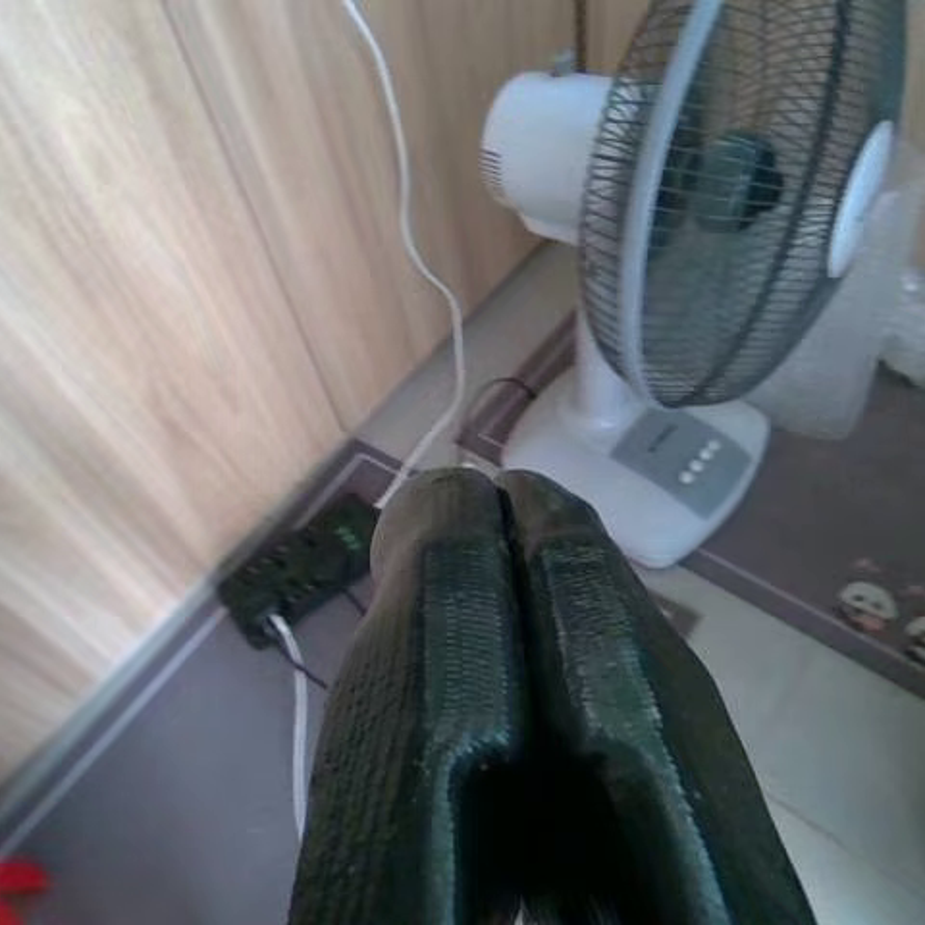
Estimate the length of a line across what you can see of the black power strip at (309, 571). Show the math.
True span ≈ 8.9 cm
Edge pixels: (284, 536), (329, 599)
Span in the image = √((329 − 284)² + (599 − 536)²) = 77 px
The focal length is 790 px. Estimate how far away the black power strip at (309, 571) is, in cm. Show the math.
Distance from the camera = focal length × true span ÷ span in the image = 790 × 8.9 ÷ 77 = 91.3 cm
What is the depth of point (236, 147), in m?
0.659
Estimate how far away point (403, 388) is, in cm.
102.8
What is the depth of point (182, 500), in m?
0.808
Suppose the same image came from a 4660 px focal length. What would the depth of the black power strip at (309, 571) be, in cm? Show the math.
Distance from the camera = focal length × true span ÷ span in the image = 4660 × 8.9 ÷ 77 = 538.6 cm
